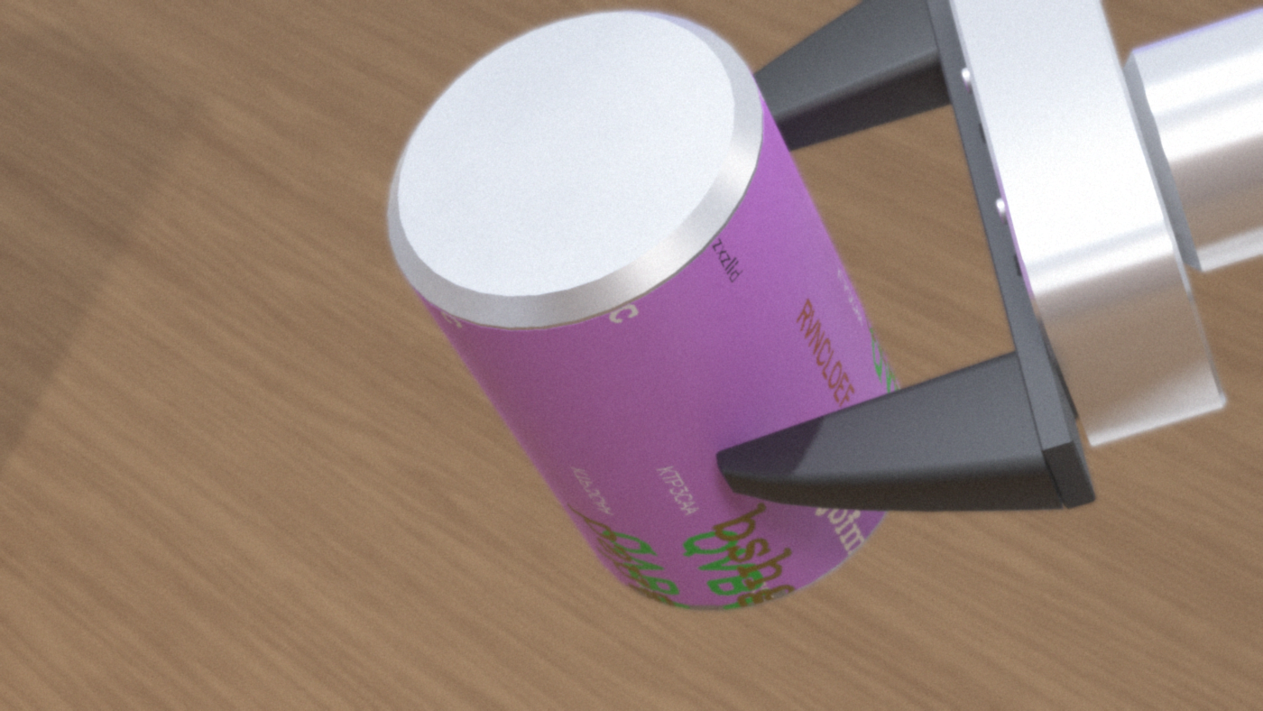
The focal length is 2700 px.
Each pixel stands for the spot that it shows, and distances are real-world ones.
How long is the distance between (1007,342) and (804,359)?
2.32 m

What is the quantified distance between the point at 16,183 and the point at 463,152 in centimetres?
257.7

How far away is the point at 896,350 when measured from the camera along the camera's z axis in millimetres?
2775

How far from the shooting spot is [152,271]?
2.83m

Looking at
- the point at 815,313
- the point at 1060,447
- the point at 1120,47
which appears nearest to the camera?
the point at 1060,447

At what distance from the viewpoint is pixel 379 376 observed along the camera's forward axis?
2655mm

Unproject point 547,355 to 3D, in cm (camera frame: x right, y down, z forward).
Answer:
(-1.5, 0.0, 48.5)

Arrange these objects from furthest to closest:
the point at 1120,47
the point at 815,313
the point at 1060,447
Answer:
1. the point at 1120,47
2. the point at 815,313
3. the point at 1060,447

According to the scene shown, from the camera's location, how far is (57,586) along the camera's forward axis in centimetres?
229.2

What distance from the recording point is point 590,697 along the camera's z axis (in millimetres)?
2199

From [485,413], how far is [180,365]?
308mm

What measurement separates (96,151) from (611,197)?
2.68 metres

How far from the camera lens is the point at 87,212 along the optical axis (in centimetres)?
294.0

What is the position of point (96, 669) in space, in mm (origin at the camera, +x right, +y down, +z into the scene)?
(-433, 254, 2190)

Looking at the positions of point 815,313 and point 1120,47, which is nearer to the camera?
point 815,313

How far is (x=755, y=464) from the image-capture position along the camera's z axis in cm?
50.3

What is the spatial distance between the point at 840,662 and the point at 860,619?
0.07 meters

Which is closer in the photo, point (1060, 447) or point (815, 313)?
point (1060, 447)

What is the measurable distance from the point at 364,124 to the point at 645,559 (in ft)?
8.83

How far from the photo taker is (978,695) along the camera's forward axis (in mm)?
2238

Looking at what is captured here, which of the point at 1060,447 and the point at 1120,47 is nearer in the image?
the point at 1060,447

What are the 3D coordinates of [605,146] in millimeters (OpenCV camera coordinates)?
(-5, -38, 492)

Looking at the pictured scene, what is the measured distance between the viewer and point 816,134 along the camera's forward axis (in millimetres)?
554
